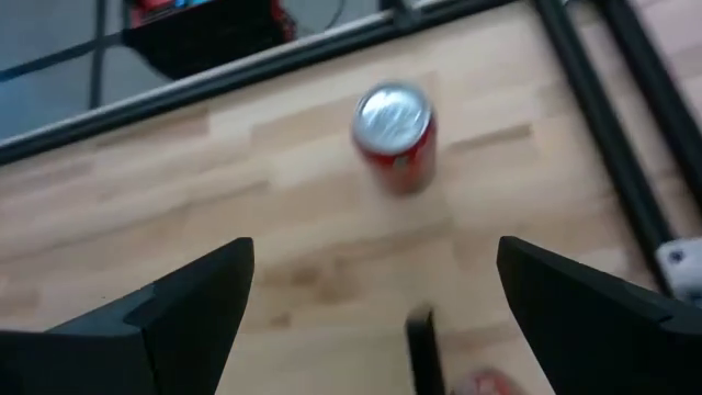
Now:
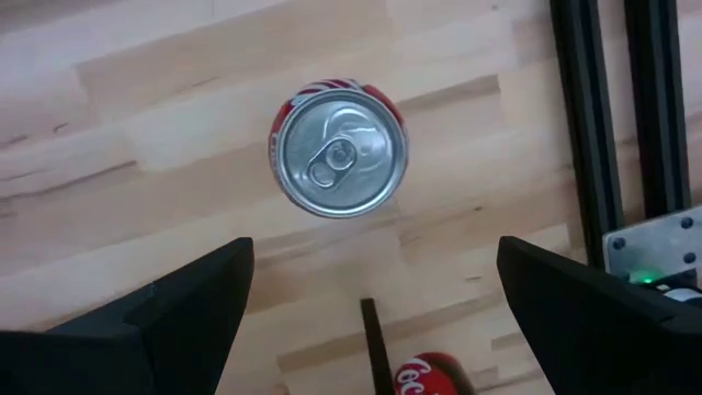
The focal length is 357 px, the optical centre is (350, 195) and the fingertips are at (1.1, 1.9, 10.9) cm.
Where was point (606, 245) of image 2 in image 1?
[661, 258]
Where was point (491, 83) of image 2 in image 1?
[526, 130]
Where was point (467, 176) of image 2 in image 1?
[513, 198]
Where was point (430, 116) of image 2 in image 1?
[478, 153]
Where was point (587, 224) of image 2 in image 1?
[641, 246]
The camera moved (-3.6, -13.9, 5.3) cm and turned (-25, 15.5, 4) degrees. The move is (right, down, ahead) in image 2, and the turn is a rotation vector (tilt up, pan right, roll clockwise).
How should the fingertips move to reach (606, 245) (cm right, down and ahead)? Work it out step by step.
Same point in image 1: (661, 258)
Lens distortion: small
Without the rotation = (661, 258) rotated by (25, -15.5, -4) degrees = (524, 85)
Shift in y = 85 − 245 = -160 px
Pixels from centre = 85 − 195 = -110 px
Depth = (focal length × move down − pixels from centre × move ahead) ÷ shift = (357 × (-13.9) − (-110) × 5.3) ÷ (-160) = (-4962.3 − (-583)) ÷ (-160) = -4379.3 ÷ (-160) = 27.4 cm
Right of the camera ≈ 19.9 cm
Down from the camera ≈ 3.9 cm
Offset = (right, down, depth) − fingertips = (19.9, 3.9, 27.4) − (1.1, 1.9, 10.9) = (18.8, 2.0, 16.5) cm
Would the fingertips close on that exact spot? no
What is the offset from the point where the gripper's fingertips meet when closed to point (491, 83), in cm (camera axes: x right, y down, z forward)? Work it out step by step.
Same point in image 1: (526, 130)
Lens distortion: small
Without the rotation = (526, 130) rotated by (25, -15.5, -4) degrees = (428, -53)
Shift in y = -53 − 83 = -136 px
Pixels from centre = -53 − 195 = -248 px
Depth = (focal length × move down − pixels from centre × move ahead) ÷ shift = (357 × (-13.9) − (-248) × 5.3) ÷ (-136) = (-4962.3 − (-1314.4)) ÷ (-136) = -3647.9 ÷ (-136) = 26.8 cm
Right of the camera = (x − centre x) × depth ÷ focal length = (491 − 350) × 26.8 ÷ 357 = 10.6 cm
Down from the camera = (y − centre y) × depth ÷ focal length = (83 − 195) × 26.8 ÷ 357 = -8.4 cm
Offset = (right, down, depth) − fingertips = (10.6, -8.4, 26.8) − (1.1, 1.9, 10.9) = (9.5, -10.3, 15.9) cm
Would the fingertips close on that exact spot? no
